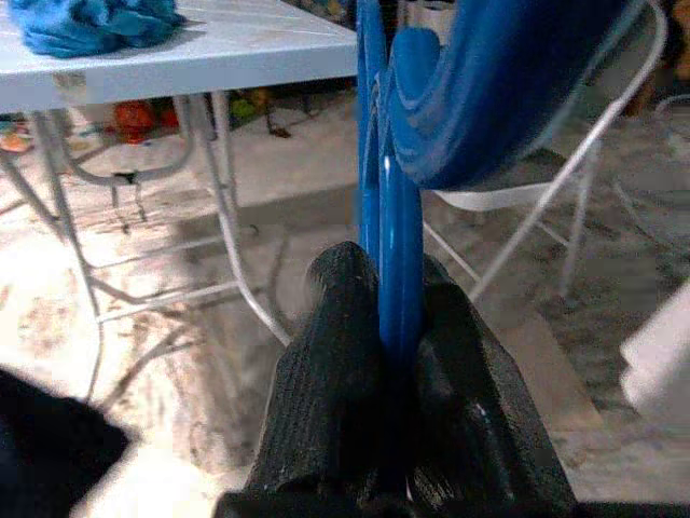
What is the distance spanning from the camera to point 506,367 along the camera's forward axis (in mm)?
62

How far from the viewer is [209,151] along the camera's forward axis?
997 mm

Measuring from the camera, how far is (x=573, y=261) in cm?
109.1

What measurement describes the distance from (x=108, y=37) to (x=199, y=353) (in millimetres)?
724

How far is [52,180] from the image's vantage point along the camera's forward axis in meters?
0.886

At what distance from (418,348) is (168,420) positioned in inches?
39.47

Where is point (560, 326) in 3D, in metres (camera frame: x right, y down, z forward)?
(0.543, 0.195, 1.093)

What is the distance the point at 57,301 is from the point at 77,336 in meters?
0.155

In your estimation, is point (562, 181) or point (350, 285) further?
point (562, 181)

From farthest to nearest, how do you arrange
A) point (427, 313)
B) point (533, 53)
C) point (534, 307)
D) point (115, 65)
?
point (534, 307)
point (115, 65)
point (427, 313)
point (533, 53)

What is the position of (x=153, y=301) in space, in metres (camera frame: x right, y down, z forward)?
(-0.484, 0.135, 1.118)

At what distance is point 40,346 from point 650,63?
1.441 meters

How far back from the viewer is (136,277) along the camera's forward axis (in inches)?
48.86

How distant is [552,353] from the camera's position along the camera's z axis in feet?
3.383

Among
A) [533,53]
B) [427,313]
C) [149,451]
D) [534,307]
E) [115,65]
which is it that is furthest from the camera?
[534,307]

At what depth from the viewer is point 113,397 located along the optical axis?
961mm

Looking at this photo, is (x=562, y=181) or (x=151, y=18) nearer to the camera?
(x=151, y=18)

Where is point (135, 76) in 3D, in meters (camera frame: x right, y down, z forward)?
(-0.252, -0.209, 0.532)

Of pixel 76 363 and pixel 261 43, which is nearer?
pixel 261 43

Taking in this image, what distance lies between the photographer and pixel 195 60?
0.553 m

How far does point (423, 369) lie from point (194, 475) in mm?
933

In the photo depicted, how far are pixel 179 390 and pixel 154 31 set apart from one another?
730 millimetres

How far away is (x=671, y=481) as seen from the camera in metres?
0.826
